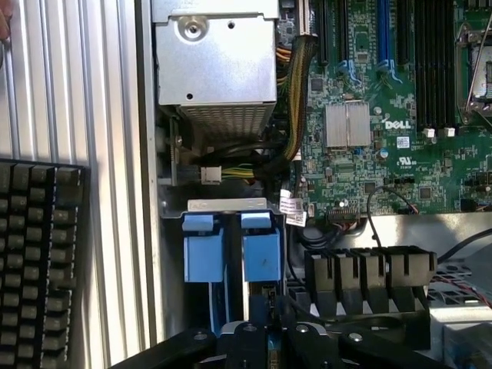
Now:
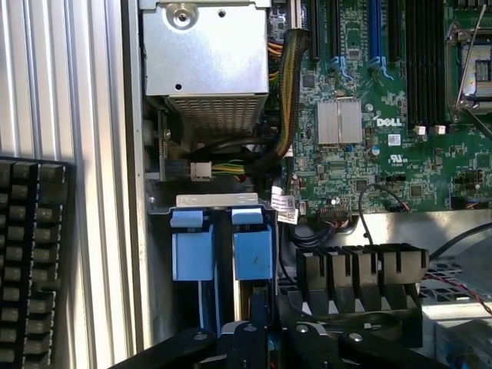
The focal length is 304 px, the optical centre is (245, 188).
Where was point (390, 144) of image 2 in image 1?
[398, 146]
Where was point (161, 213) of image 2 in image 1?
[174, 217]
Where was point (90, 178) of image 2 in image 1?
[103, 180]
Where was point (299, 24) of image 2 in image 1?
[307, 29]
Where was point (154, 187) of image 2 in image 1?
[166, 191]
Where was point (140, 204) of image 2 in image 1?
[153, 209]
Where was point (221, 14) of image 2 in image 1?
[230, 26]
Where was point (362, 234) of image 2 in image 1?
[370, 236]
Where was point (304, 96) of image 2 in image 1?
[313, 100]
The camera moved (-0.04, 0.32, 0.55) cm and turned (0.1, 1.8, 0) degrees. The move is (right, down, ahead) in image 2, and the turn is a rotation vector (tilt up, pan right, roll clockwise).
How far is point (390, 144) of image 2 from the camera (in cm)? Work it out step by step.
In image 1: (398, 146)
Lens distortion: small
With the camera's turn undone = (398, 146) rotated by (-0.1, -1.8, 0) degrees = (386, 147)
Shift in x = 386 − 390 = -4 px, too small to triangulate
Estimated depth ≈ 30.3 cm
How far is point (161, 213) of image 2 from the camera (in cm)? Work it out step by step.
In image 1: (174, 217)
Lens distortion: small
With the camera's turn undone = (174, 217) rotated by (-0.1, -1.8, 0) degrees = (164, 218)
Shift in y = 218 − 213 = 5 px, too small to triangulate
Estimated depth ≈ 16.0 cm
